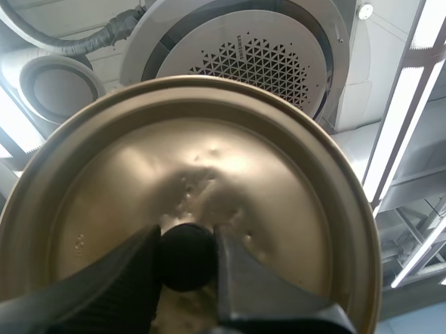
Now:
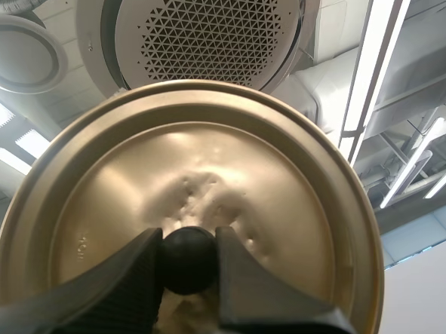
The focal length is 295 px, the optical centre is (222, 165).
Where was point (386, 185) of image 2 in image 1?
[399, 263]
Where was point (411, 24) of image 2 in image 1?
[433, 108]
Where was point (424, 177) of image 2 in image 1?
[440, 261]
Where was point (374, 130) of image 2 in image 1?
[390, 205]
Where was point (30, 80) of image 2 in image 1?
[68, 113]
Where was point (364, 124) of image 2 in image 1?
[381, 197]
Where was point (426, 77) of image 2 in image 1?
[445, 159]
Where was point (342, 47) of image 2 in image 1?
[364, 120]
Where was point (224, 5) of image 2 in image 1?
[257, 72]
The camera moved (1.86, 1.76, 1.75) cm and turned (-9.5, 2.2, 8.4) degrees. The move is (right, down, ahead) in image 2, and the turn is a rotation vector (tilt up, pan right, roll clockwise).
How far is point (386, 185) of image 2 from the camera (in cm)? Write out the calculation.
In image 1: (399, 263)
Lens distortion: small
Corrected for the turn = (399, 263) rotated by (9.5, -2.2, -8.4) degrees = (387, 185)
Parallax in x = 387 - 386 = 1 px, too small to triangulate
Depth by eye ~ 449.0 cm
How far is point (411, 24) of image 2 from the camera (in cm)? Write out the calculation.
In image 1: (433, 108)
Lens distortion: small
Corrected for the turn = (433, 108) rotated by (9.5, -2.2, -8.4) degrees = (413, 26)
Parallax in x = 413 - 411 = 2 px, too small to triangulate
Depth by eye ~ 216.7 cm
